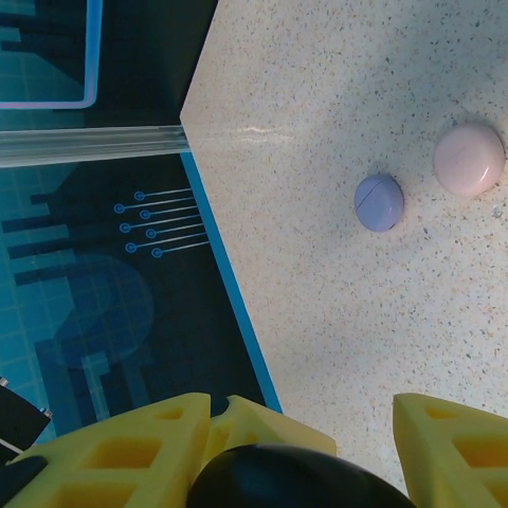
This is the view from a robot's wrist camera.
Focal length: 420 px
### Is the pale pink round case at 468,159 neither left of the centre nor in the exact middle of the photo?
yes

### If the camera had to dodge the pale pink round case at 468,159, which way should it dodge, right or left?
left

